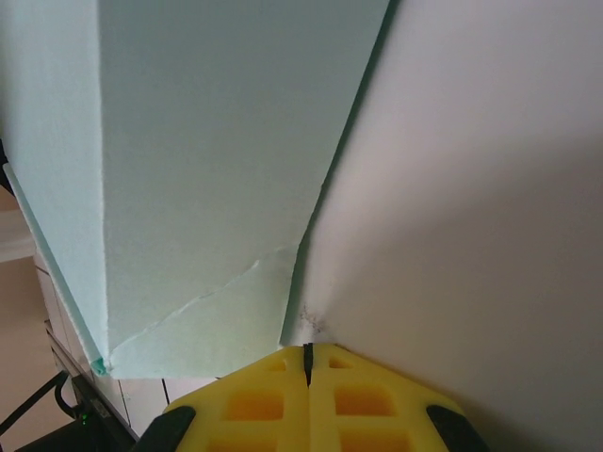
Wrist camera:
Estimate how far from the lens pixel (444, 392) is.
Around 7.0 cm
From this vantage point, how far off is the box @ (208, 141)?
Around 6.1 cm
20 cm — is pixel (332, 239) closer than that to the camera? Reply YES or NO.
YES
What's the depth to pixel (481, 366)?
Around 6.3 cm
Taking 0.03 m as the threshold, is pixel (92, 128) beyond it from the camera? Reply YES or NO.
YES
